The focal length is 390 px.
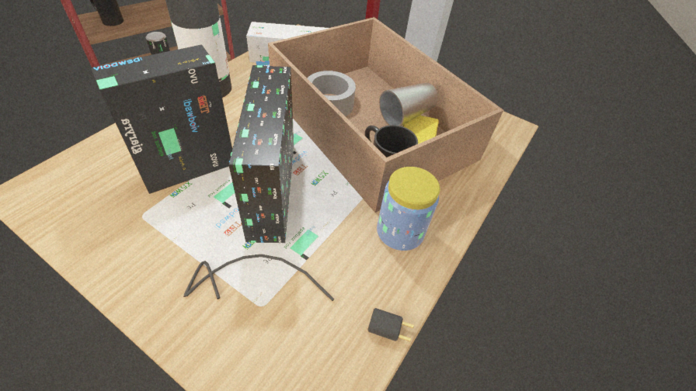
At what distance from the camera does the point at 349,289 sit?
1.843 ft

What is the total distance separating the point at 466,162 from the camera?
2.408 feet

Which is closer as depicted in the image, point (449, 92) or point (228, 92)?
point (449, 92)

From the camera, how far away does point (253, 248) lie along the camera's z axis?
594 mm

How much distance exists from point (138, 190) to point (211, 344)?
1.004 feet

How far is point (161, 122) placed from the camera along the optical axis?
56.9cm

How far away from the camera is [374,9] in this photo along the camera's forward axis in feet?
7.609

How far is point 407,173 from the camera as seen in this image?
22.00 inches

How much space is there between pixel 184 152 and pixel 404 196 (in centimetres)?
36.1

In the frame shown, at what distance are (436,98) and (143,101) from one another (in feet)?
1.648

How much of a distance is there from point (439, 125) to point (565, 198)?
4.510 ft

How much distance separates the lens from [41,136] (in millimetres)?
1878

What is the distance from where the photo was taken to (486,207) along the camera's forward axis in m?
0.685

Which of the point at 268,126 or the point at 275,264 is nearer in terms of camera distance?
the point at 268,126

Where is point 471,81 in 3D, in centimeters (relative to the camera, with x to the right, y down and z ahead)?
(79.3, -73.4, 249.1)

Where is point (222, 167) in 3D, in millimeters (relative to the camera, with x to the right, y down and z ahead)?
(-223, -51, 693)

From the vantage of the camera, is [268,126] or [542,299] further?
[542,299]
